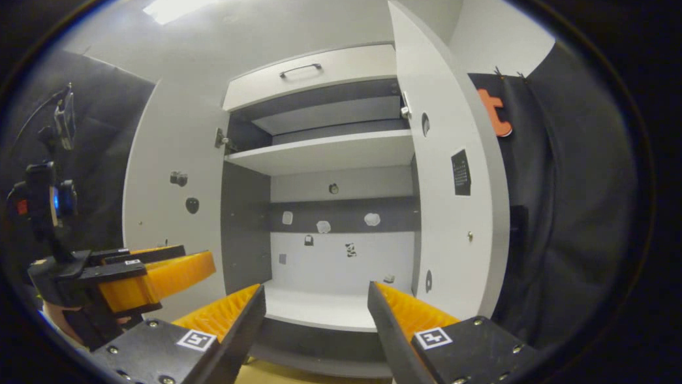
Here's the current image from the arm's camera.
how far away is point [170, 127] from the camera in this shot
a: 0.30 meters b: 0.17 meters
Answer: a: 0.30 meters
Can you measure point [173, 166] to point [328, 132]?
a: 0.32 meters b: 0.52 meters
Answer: b: 0.52 meters
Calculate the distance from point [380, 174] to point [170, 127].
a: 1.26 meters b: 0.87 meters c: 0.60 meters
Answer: c: 0.60 meters
